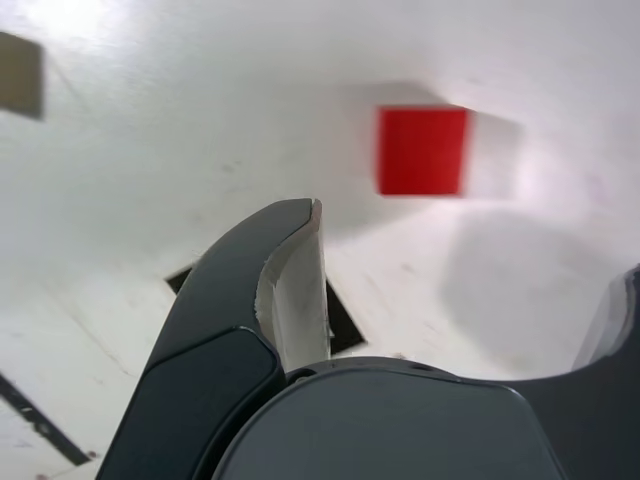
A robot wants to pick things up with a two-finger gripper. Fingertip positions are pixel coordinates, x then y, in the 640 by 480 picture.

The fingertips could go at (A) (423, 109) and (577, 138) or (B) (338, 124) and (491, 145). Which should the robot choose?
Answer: B

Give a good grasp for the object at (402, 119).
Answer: [[354, 144], [472, 145]]

